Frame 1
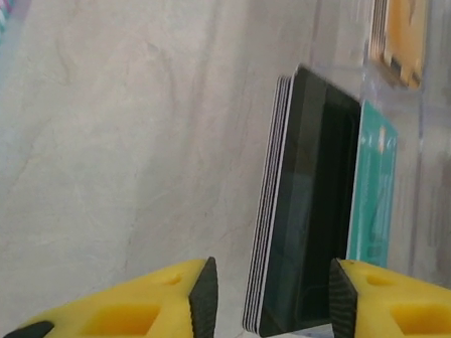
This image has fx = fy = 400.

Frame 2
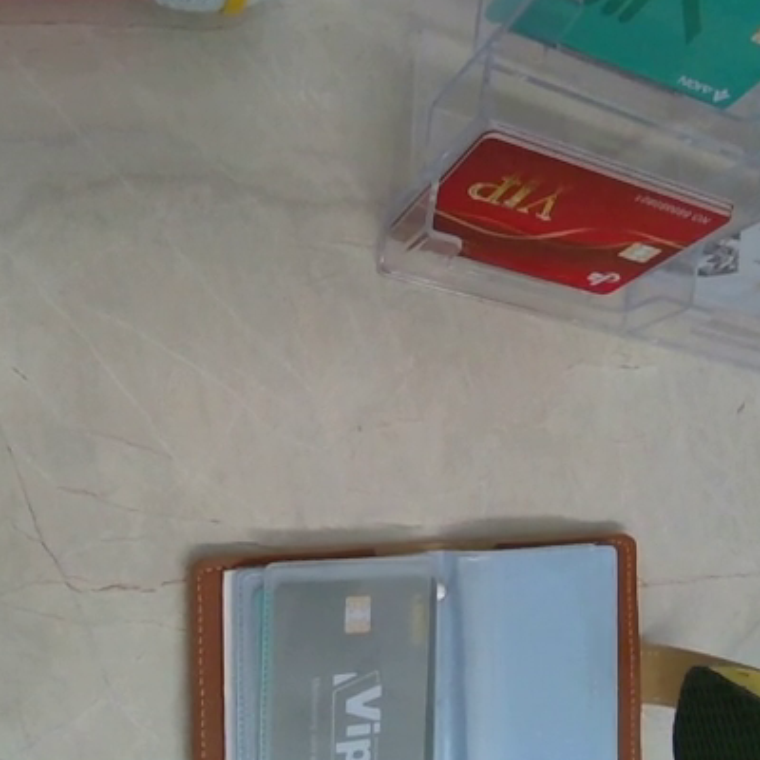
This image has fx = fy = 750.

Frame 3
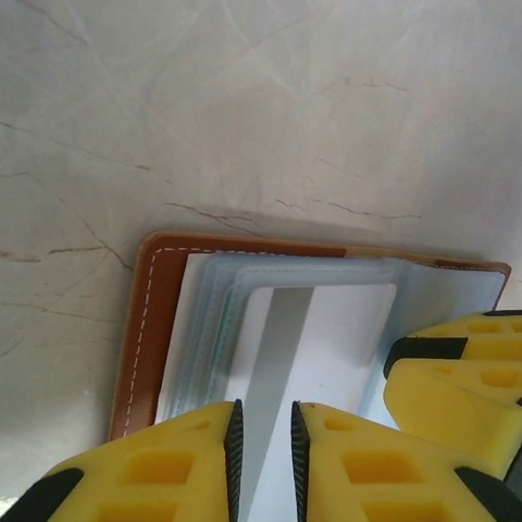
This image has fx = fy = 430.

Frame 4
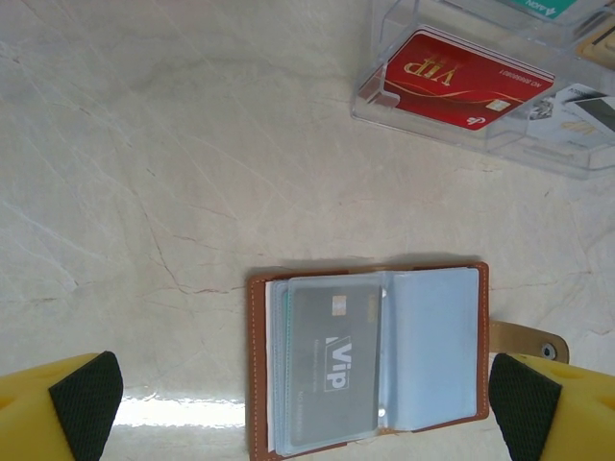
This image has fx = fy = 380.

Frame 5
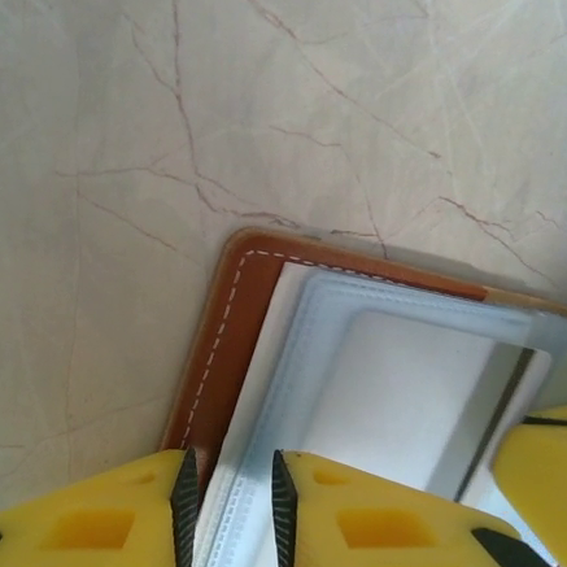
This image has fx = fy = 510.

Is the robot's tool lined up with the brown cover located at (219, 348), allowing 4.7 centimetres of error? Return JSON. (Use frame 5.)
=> {"value": true}
